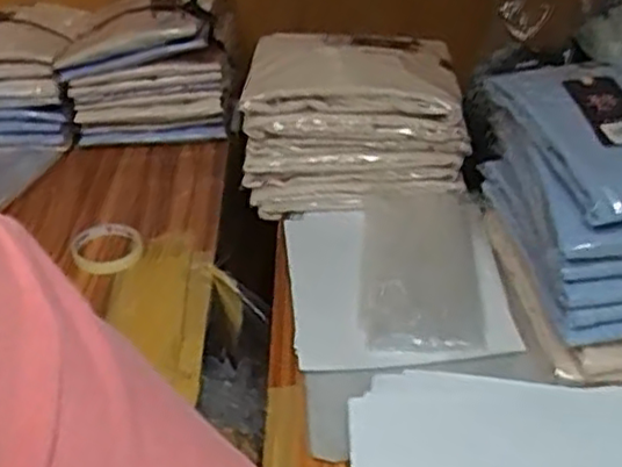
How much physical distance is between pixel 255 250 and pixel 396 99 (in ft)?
0.877

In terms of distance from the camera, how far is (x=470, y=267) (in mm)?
828

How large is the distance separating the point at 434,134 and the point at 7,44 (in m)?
0.635

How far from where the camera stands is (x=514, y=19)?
0.892 metres

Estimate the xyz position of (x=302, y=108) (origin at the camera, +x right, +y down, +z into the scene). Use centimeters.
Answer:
(-1.0, -14.0, 88.8)

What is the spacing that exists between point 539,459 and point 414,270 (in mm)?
254

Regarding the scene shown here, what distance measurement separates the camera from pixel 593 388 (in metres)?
0.647

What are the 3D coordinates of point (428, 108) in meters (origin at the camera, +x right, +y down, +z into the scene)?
(0.130, -0.137, 0.873)

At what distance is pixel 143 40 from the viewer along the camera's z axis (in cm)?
106.6

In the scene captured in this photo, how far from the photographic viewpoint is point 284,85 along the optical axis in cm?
89.8

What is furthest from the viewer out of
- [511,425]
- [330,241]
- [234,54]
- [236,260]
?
[234,54]

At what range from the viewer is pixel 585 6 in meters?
0.942

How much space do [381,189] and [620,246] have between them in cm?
38.1

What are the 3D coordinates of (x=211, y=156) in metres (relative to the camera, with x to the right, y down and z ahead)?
(-0.144, -0.112, 1.150)

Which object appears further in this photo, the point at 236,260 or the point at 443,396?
the point at 236,260

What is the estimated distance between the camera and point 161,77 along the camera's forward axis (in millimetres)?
1085

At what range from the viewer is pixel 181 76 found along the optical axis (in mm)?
1081

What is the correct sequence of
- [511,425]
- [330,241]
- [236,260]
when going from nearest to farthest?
1. [511,425]
2. [330,241]
3. [236,260]

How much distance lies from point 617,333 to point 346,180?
0.392m

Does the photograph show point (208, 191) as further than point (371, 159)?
Yes

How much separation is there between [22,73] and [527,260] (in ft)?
2.519

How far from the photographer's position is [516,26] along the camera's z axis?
90.0cm
